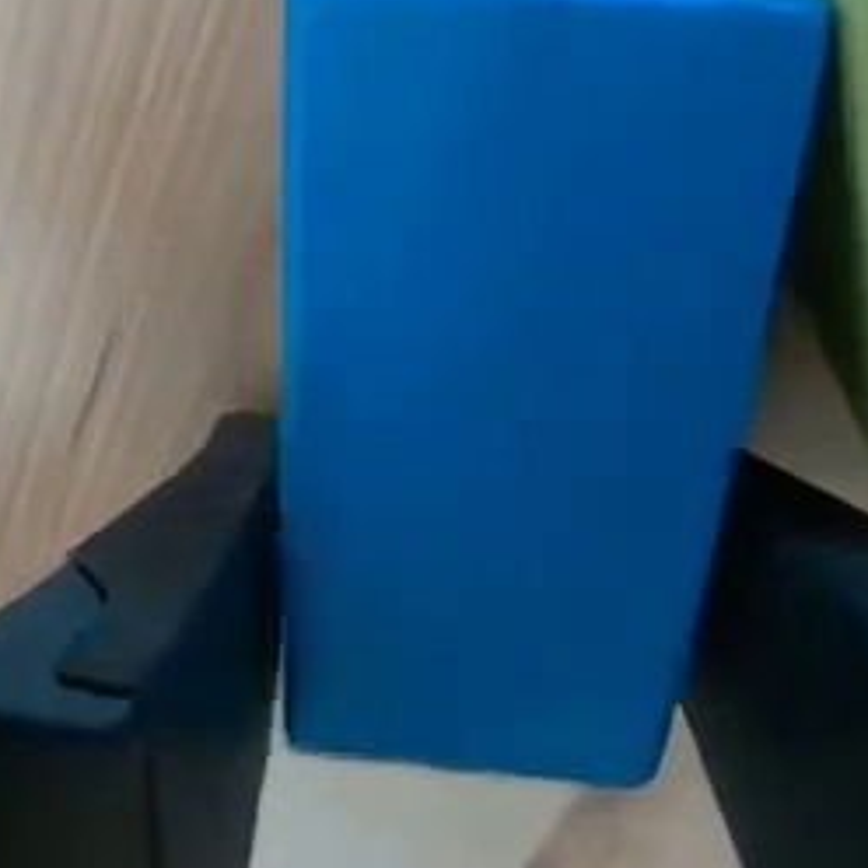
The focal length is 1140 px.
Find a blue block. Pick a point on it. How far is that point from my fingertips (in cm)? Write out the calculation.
Where the fingertips would meet: pixel (461, 474), depth: about 11.0 cm
Blue block: pixel (540, 302), depth: about 7.3 cm
Ahead = object depth - fingertip depth = 7.3 - 11.0 = -3.7 cm
Right of the fingertips: about 0.2 cm
Down from the fingertips: about -1.7 cm
Total distance = sqrt(ahead^2 + right^2 + down^2) = sqrt((-3.7)^2 + 0.2^2 + (-1.7)^2) = 4.1 cm
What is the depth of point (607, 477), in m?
0.078
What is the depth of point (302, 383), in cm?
7.8
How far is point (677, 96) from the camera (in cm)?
6.7
